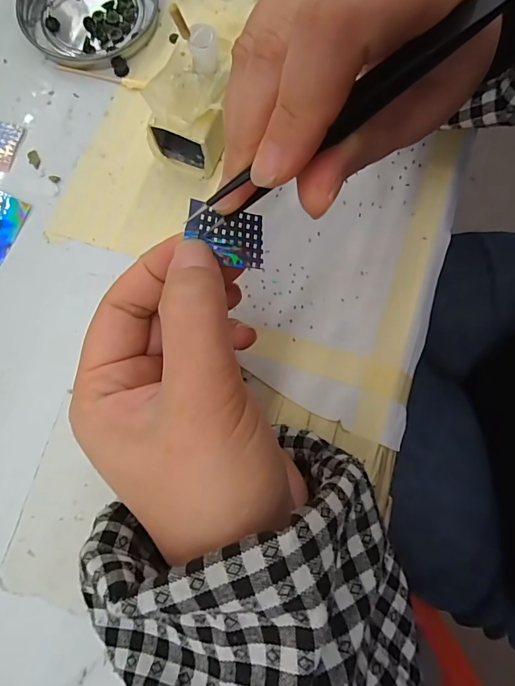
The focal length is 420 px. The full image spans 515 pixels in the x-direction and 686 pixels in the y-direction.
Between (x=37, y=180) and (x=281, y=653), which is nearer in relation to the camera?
(x=281, y=653)

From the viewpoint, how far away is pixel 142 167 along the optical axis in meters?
0.224

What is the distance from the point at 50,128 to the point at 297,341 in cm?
18.1

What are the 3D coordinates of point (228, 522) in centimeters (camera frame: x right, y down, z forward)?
(-0.8, 4.9, 12.2)

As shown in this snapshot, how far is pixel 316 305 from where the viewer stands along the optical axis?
0.699ft

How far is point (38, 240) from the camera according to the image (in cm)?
21.8

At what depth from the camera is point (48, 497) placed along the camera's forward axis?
0.203m

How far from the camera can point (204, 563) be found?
4.39 inches

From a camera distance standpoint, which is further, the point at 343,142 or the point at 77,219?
the point at 77,219

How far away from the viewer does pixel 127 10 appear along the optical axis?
0.773 feet

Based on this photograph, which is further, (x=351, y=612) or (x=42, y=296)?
(x=42, y=296)

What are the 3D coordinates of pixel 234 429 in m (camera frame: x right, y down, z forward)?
(-0.006, 0.024, 0.121)

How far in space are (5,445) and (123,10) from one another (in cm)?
25.1

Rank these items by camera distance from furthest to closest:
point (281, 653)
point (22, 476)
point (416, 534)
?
point (416, 534) → point (22, 476) → point (281, 653)

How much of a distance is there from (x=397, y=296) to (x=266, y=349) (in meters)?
0.073

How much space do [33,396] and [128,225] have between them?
98 mm

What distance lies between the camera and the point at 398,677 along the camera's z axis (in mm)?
156

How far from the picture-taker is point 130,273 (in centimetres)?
15.0

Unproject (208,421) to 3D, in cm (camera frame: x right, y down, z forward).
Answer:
(-1.3, 2.1, 11.8)

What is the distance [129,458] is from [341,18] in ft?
0.421

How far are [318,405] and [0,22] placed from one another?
288 mm

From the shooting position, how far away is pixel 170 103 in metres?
0.187

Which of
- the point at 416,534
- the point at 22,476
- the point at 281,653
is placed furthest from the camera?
the point at 416,534
